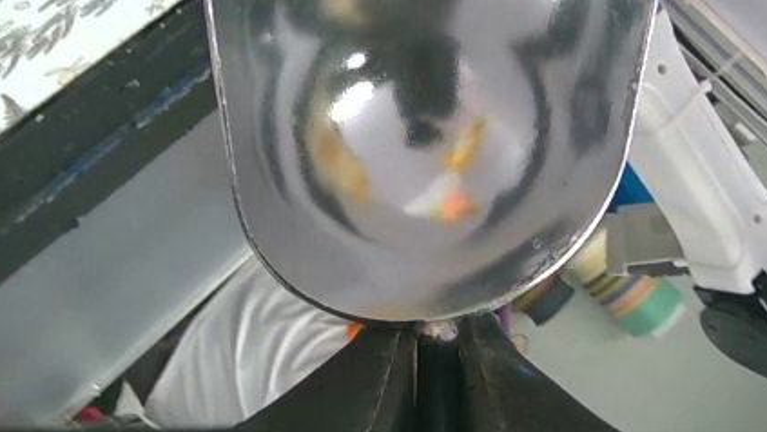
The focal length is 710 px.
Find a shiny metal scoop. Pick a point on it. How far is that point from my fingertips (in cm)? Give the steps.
Where the fingertips would meet: at (438, 296), depth ~ 14.9 cm
Shiny metal scoop: at (428, 62), depth ~ 9.8 cm
Forward = object depth - fingertip depth = 9.8 - 14.9 = -5.1 cm
Right of the fingertips ~ -0.1 cm
Down from the fingertips ~ -3.8 cm
Straight-line distance = sqrt(forward**2 + right**2 + down**2) = sqrt((-5.1)**2 + (-0.1)**2 + (-3.8)**2) = 6.4 cm
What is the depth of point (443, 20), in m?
0.096
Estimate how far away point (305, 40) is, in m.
0.095
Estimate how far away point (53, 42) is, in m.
0.289
